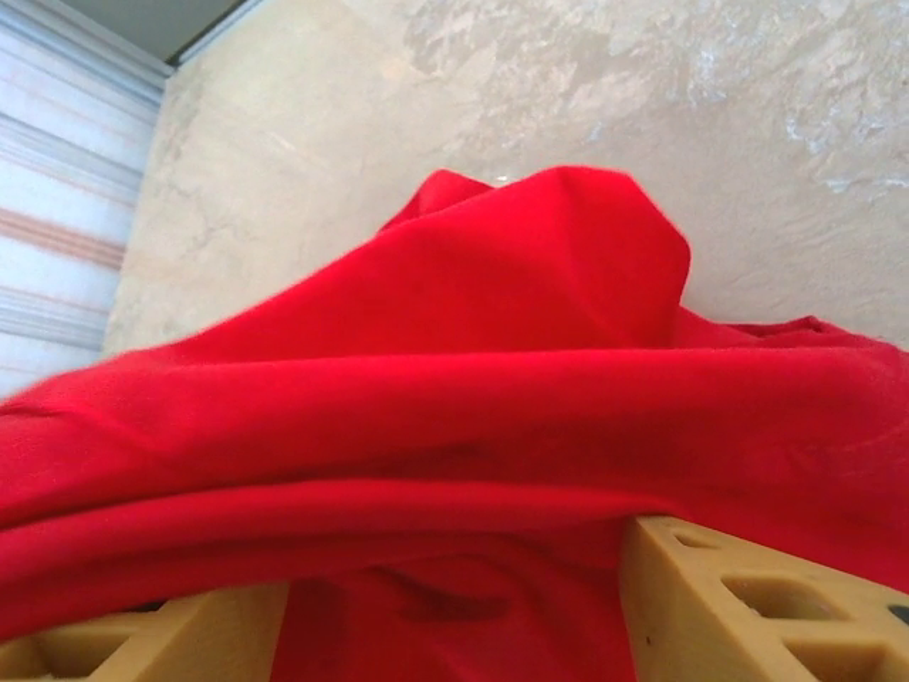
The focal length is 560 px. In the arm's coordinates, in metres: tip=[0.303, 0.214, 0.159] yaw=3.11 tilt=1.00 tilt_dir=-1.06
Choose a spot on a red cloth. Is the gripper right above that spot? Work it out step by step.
Red cloth: at (423, 436)
Going straight down, the gripper lands at: (455, 539)
Offset right in the picture ≈ 0.010 m (as if seen from straight overhead; perspective puts the point's pixel left of the landing spot)
Offset up in the picture ≈ 0.013 m
Picture right, in the arm's axes = (cos(yaw), sin(yaw)) = (cos(3.11), sin(3.11)) = (-1.000, 0.032)
Picture up, in the arm's axes = (-sin(yaw), cos(yaw)) = (-0.032, -1.000)
Move = offset right × picture right + offset up × picture up = 0.010 × (-1.000, 0.032) + 0.013 × (-0.032, -1.000) = (-0.010, -0.013) m
Target = tip + move = (0.303, 0.214) + (-0.010, -0.013) = (0.293, 0.201) m
Length of the move = √((-0.010)² + (-0.013)²) = 0.016 m
Lined up (within 0.02 m)? 0.016 < 0.02, so yes
